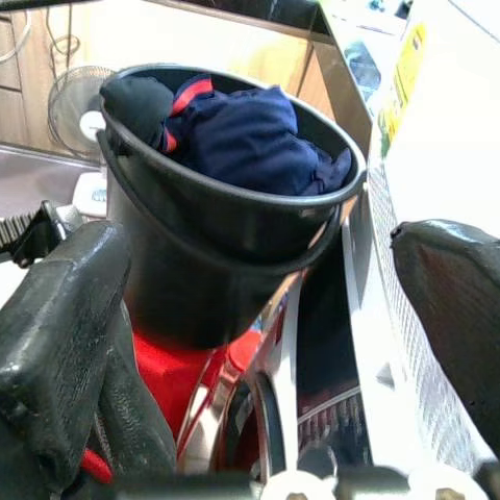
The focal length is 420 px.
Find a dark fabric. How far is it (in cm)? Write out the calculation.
Position in the image: (138, 101)
Edge pixels: (111, 78), (163, 121)
Size in the image = √((163 - 111)² + (121 - 78)²) = 67 px
Actual size ≈ 6.7 cm
Distance = focal length · actual size / size in the image = 420 · 6.7 / 67 = 42.0 cm
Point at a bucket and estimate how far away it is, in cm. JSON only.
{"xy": [217, 245], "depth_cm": 38.7}
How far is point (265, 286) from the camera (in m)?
0.428
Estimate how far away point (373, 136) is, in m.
0.355
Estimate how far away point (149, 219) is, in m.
0.391
